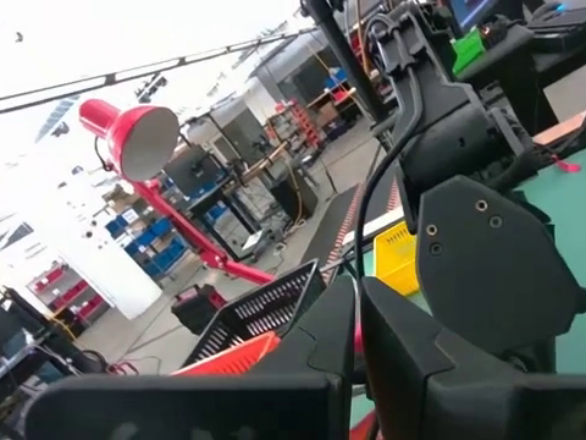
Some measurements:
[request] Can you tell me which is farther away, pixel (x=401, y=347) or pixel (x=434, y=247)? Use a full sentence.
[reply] Between pixel (x=434, y=247) and pixel (x=401, y=347), the one that lies farther from the camera is pixel (x=434, y=247).
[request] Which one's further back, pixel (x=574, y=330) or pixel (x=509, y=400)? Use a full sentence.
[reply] For pixel (x=574, y=330) versus pixel (x=509, y=400), the deeper object is pixel (x=574, y=330).
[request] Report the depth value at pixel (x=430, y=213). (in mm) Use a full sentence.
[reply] The range from the camera to pixel (x=430, y=213) is 192 millimetres.
